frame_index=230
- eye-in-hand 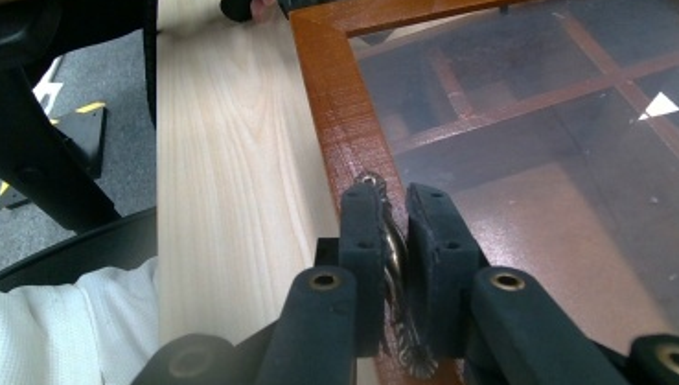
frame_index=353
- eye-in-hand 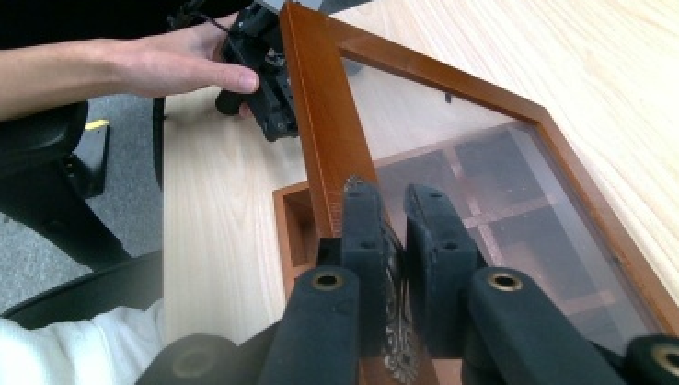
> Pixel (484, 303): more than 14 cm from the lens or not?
Nope
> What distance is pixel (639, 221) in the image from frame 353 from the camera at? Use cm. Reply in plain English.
Pixel (639, 221) in the image from frame 353 sits 27.6 cm from the camera.
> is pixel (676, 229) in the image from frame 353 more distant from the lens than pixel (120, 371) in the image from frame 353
Nope
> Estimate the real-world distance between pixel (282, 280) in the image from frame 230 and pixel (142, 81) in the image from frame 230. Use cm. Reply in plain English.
Measured point to point, pixel (282, 280) in the image from frame 230 and pixel (142, 81) in the image from frame 230 are 142.4 cm apart.
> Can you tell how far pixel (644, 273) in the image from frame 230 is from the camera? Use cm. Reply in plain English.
Along the camera's viewing axis, pixel (644, 273) in the image from frame 230 is 16.5 cm out.
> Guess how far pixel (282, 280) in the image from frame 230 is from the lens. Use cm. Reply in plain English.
The camera's distance to pixel (282, 280) in the image from frame 230 comes out to 21.1 cm.
